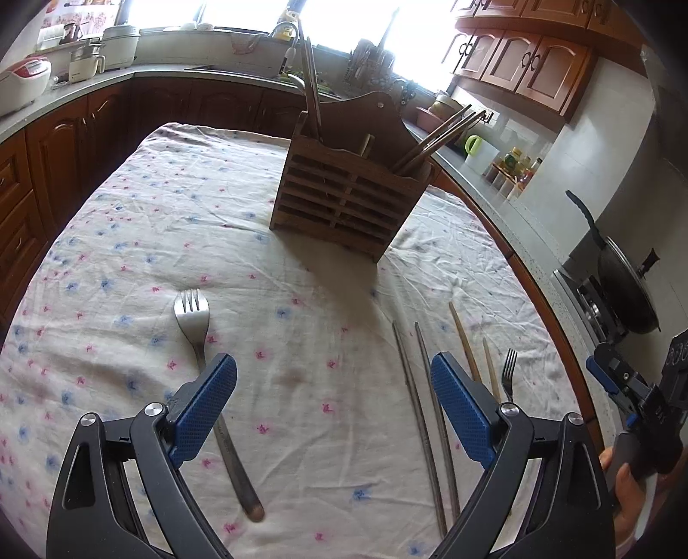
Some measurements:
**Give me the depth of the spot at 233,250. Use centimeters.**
25.2 cm.

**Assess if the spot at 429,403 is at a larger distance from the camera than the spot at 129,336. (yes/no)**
yes

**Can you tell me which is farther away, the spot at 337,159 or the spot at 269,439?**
I'd go with the spot at 337,159.

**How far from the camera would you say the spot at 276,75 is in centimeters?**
Roughly 122.0 cm.

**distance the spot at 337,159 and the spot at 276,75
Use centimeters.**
The distance is about 153.6 cm.

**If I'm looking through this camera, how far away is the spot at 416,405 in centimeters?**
Roughly 20.8 cm from the viewpoint.

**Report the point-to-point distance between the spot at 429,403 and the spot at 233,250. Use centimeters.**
approx 24.0 cm

